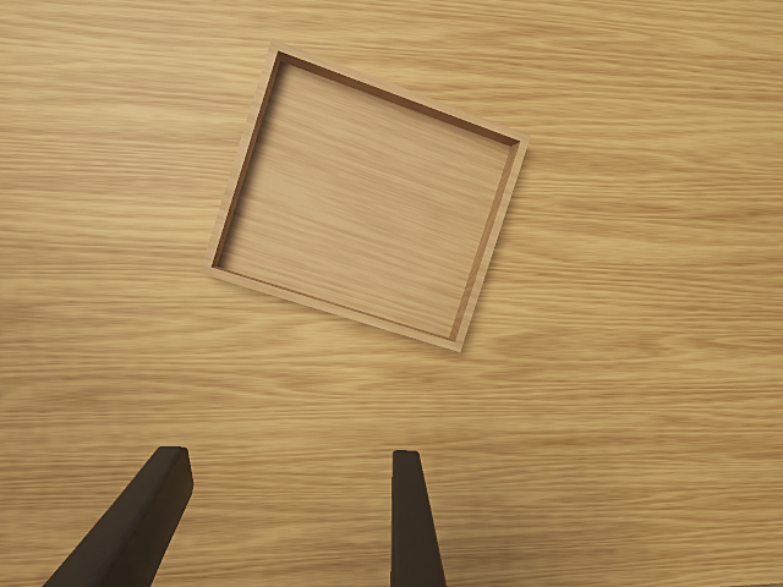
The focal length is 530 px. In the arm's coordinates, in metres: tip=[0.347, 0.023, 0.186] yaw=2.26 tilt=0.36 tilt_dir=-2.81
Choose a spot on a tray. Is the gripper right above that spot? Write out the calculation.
Tray: pixel (363, 198)
Where the gripper would land: (312, 325)
Offset right in the image ≈ 0.028 m
Offset up in the image ≈ 0.074 m
Image right, in the arm's axes = (cos(yaw), sin(yaw)) = (cos(2.26), sin(2.26)) = (-0.636, 0.772)
Image up, in the arm's axes = (-sin(yaw), cos(yaw)) = (-0.772, -0.636)
Move = offset right * image right + offset up * image up = 0.028 * (-0.636, 0.772) + 0.074 * (-0.772, -0.636) = (-0.075, -0.025) m
Goal = tip + move = (0.347, 0.023) + (-0.075, -0.025) = (0.272, -0.002) m
Length of the move = sqrt((-0.075)^2 + (-0.025)^2) = 0.079 m
Lined up (within 0.02 m)? 0.079 >= 0.02, so no
